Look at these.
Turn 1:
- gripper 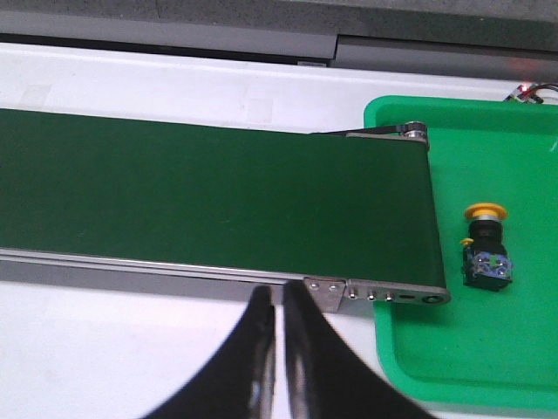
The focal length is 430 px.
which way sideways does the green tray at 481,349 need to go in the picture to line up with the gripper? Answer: left
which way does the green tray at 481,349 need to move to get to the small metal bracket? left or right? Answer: left
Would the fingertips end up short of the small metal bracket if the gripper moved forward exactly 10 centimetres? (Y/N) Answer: Y.
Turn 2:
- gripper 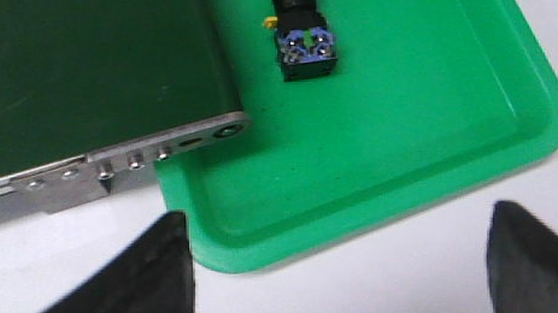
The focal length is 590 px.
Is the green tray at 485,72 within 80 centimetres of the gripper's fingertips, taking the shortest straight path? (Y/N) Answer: Y.
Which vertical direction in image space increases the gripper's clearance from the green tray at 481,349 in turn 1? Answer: up
